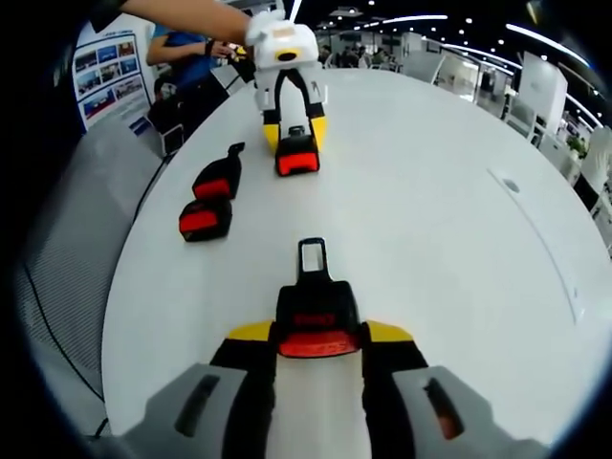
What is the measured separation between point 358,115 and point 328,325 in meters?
0.410

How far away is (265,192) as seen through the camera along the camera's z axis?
219 millimetres

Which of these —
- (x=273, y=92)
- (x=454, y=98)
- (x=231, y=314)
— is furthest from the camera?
(x=454, y=98)

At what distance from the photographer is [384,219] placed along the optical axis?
0.180 m

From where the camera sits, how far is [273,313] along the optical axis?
5.29 inches

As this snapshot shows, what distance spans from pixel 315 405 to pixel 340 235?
13.5cm

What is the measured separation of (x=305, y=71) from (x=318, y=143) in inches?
4.25

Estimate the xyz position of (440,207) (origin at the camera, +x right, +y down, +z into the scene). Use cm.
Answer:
(13.4, -2.8, 18.5)

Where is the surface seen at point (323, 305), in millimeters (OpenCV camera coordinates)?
(5, 41, 112)

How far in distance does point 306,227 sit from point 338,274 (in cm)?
5.6

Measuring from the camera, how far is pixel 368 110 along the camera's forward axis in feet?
1.288

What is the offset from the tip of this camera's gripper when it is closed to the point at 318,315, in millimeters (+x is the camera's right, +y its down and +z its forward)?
(-2, -17, -19)

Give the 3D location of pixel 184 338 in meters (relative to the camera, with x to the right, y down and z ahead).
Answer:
(-0.104, 0.084, 0.120)

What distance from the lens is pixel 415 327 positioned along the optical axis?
117mm

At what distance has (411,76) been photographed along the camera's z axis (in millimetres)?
1033

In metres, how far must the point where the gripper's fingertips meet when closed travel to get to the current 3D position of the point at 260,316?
0.043

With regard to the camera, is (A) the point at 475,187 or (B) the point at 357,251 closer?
(B) the point at 357,251

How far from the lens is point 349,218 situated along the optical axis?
185 mm

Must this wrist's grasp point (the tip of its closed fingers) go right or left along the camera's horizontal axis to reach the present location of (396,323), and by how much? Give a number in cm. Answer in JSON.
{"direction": "right", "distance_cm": 5.2}

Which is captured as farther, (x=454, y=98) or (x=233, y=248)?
(x=454, y=98)

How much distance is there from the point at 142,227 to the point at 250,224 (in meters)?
0.185

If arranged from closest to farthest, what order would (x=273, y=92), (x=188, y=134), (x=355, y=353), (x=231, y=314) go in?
(x=355, y=353), (x=231, y=314), (x=273, y=92), (x=188, y=134)

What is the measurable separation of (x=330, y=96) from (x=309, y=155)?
17.15 inches

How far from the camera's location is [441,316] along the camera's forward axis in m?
0.118

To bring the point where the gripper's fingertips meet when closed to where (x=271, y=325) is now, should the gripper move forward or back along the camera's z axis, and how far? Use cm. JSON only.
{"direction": "back", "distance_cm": 2.7}

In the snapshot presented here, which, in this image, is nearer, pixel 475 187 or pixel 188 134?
pixel 475 187

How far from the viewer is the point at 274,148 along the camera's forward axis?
0.820 ft
